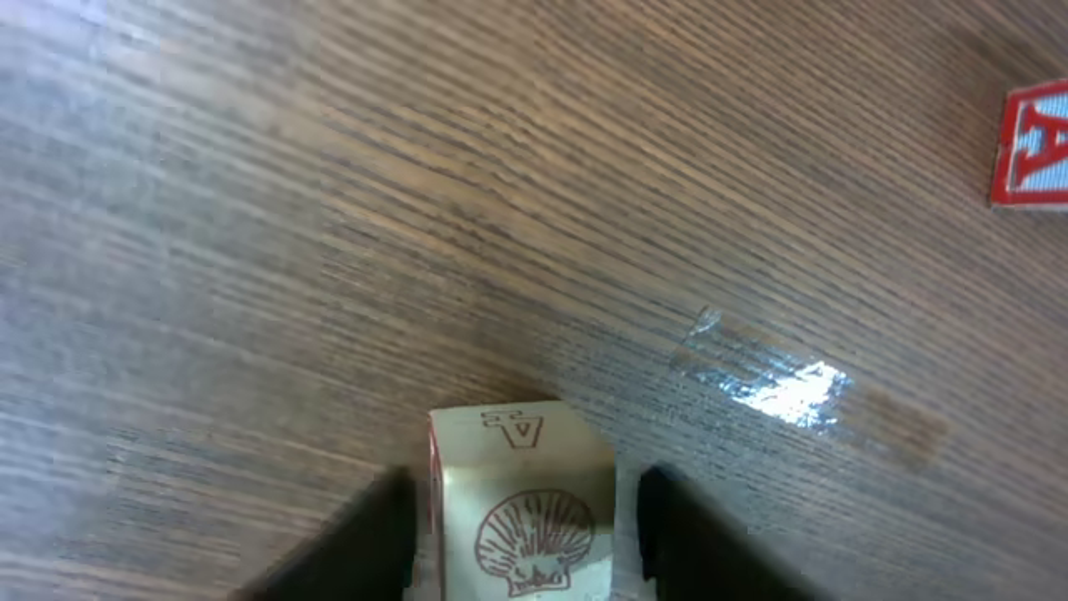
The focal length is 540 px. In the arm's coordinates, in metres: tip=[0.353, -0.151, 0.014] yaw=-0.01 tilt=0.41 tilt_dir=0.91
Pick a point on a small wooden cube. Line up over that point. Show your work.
Small wooden cube: pixel (519, 533)
Where the gripper would land: (530, 493)
Error right in the picture ≈ -0.004 m
Error up in the picture ≈ -0.004 m
Picture right, in the arm's axes = (cos(yaw), sin(yaw)) = (cos(-0.01), sin(-0.01)) = (1.000, -0.010)
Picture up, in the arm's axes = (-sin(yaw), cos(yaw)) = (0.010, 1.000)
Move = error right × picture right + error up × picture up = -0.004 × (1.000, -0.010) + (-0.004) × (0.010, 1.000) = (-0.004, -0.004) m
New position = tip + move = (0.353, -0.151) + (-0.004, -0.004) = (0.349, -0.155) m
Distance to move = √((-0.004)² + (-0.004)²) = 0.006 m
Lined up before the move (within 0.02 m)? 0.006 < 0.02, so yes
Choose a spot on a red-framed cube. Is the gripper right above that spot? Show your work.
Red-framed cube: pixel (1033, 142)
Where the gripper would land: (530, 493)
Error right in the picture ≈ 0.133 m
Error up in the picture ≈ 0.068 m
Picture right, in the arm's axes = (cos(yaw), sin(yaw)) = (cos(-0.01), sin(-0.01)) = (1.000, -0.010)
Picture up, in the arm's axes = (-sin(yaw), cos(yaw)) = (0.010, 1.000)
Move = error right × picture right + error up × picture up = 0.133 × (1.000, -0.010) + 0.068 × (0.010, 1.000) = (0.134, 0.067) m
New position = tip + move = (0.353, -0.151) + (0.134, 0.067) = (0.487, -0.084) m
Distance to move = √(0.134² + 0.067²) = 0.150 m
Lined up (within 0.02 m)? 0.150 ≥ 0.02, so no
